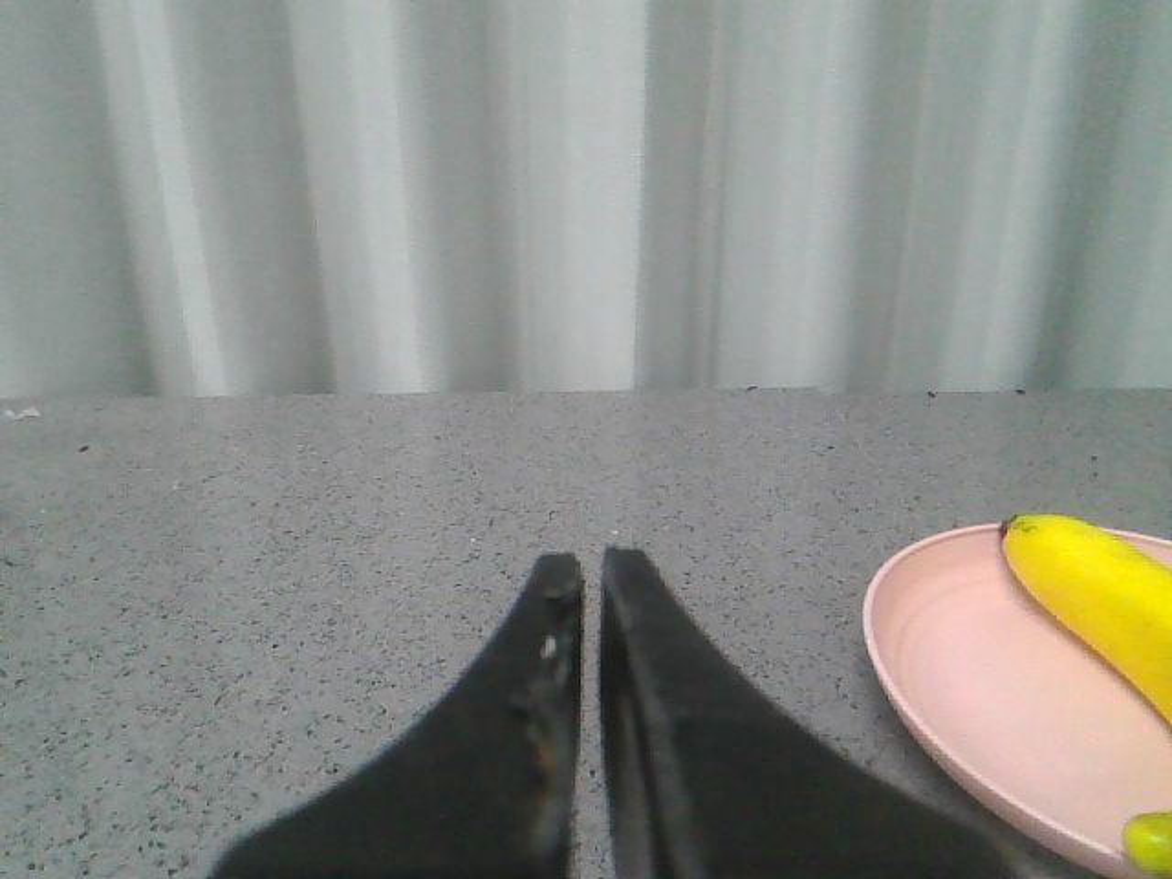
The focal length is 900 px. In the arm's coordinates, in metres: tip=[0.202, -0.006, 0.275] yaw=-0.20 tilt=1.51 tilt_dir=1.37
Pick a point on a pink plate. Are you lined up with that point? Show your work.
Pink plate: at (971, 678)
Going straight down, the gripper lands: below the image
Error right in the image ≈ 0.165 m
Error up in the image ≈ 0.194 m
Image right, in the arm's axes = (cos(yaw), sin(yaw)) = (cos(-0.20), sin(-0.20)) = (0.980, -0.199)
Image up, in the arm's axes = (-sin(yaw), cos(yaw)) = (0.199, 0.980)
Move = error right · image right + error up · image up = 0.165 · (0.980, -0.199) + 0.194 · (0.199, 0.980) = (0.200, 0.157) m
New position = tip + move = (0.202, -0.006) + (0.200, 0.157) = (0.402, 0.151) m
Length of the move = √(0.200² + 0.157²) = 0.254 m
Lined up (within 0.02 m)? 0.254 ≥ 0.02, so no
